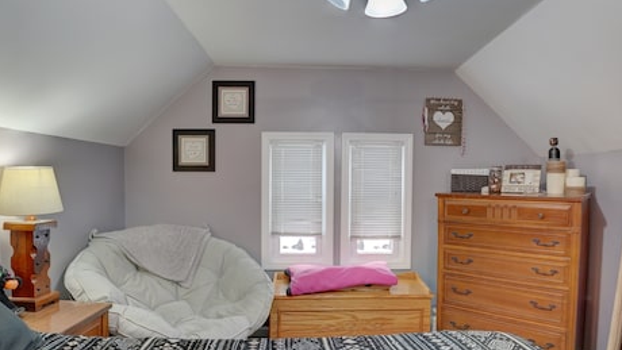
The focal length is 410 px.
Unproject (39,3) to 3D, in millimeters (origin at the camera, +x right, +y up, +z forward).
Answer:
(-1104, 697, 1746)

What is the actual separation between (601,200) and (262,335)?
2.71 m

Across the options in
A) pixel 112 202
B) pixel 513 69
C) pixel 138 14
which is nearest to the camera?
pixel 138 14

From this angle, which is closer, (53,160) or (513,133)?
(53,160)

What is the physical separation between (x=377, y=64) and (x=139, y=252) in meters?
2.35

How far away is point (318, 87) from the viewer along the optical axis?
3471mm

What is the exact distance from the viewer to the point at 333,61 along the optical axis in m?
3.31

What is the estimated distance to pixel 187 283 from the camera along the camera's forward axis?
304 centimetres

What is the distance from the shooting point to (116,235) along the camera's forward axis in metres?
3.03

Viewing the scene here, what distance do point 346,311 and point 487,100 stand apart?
209 centimetres

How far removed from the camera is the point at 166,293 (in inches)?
116

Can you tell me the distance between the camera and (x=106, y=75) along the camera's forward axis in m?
2.51

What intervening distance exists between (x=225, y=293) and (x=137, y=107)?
5.06 feet

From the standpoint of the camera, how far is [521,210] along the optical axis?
104 inches

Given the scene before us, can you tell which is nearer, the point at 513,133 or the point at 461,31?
the point at 461,31

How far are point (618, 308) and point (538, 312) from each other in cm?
45

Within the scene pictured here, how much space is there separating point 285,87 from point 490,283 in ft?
7.16

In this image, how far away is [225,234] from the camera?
3.48m

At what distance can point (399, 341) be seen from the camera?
1.54 m

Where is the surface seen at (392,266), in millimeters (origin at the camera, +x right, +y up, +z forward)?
(705, -793, 3457)

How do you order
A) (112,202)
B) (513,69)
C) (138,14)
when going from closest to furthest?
(138,14) < (513,69) < (112,202)

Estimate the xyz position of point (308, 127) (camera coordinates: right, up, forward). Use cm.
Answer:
(-1, 39, 346)

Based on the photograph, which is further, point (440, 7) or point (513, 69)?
point (513, 69)
